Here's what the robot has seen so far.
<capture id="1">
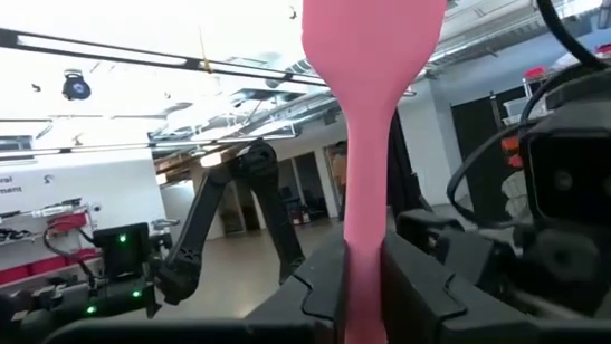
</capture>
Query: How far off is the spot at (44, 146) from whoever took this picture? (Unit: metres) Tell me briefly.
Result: That's 4.7 metres.
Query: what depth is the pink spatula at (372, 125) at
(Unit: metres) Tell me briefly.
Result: 0.1 metres or so.
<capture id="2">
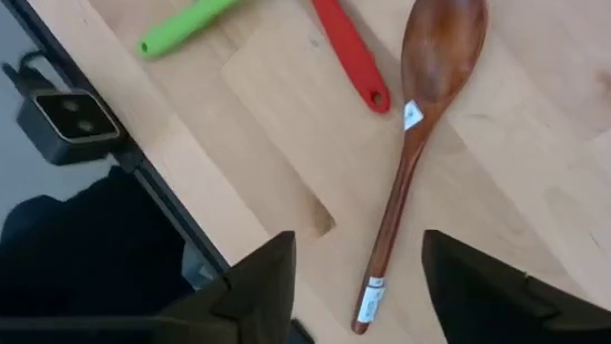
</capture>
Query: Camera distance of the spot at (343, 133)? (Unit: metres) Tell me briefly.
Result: 0.2 metres from the camera.
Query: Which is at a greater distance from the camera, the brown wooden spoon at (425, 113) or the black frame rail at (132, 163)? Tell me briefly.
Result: the black frame rail
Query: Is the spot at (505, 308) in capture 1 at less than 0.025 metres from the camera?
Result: no
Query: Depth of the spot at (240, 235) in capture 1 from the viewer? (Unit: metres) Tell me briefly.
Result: Estimated at 6.6 metres.
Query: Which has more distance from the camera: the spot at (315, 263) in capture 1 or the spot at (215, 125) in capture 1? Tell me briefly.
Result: It would be the spot at (215, 125) in capture 1.
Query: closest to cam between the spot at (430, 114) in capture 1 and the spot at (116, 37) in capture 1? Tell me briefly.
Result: That's the spot at (116, 37) in capture 1.
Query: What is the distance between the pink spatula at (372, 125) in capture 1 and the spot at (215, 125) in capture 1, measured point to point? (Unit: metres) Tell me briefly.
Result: Just about 6.1 metres.
